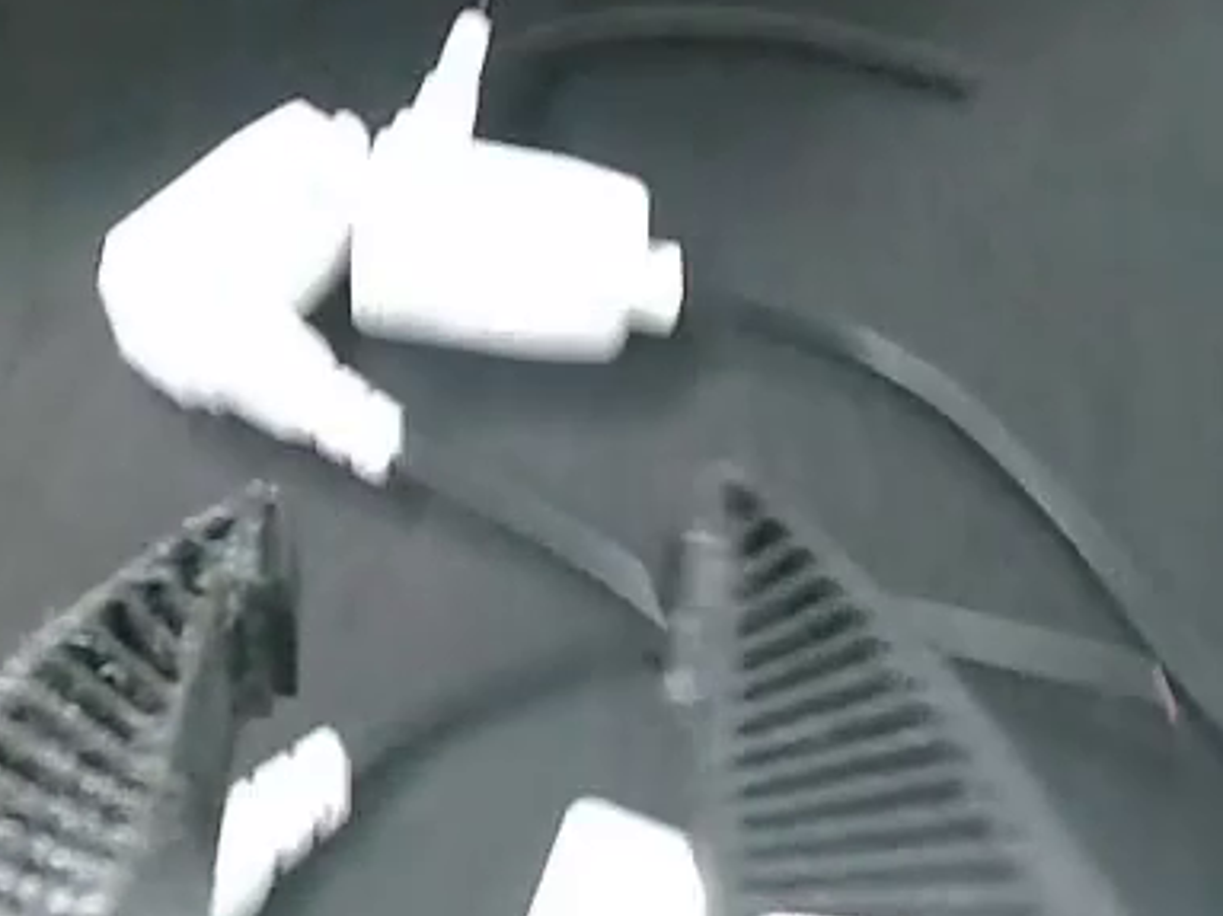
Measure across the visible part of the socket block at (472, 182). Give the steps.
True size ~ 5.0 cm
Edges: (371, 165), (649, 212)
Size in the image = sqrt((649 - 371)**2 + (212 - 165)**2) = 282 px
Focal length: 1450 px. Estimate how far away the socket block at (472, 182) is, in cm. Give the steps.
Depth = focal length * true size / size in the image = 1450 * 5.0 / 282 = 25.7 cm
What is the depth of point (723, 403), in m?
0.252
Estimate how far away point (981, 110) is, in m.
0.282
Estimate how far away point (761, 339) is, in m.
0.258
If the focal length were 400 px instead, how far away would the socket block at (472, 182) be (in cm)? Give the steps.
Depth = focal length * true size / size in the image = 400 * 5.0 / 282 = 7.1 cm
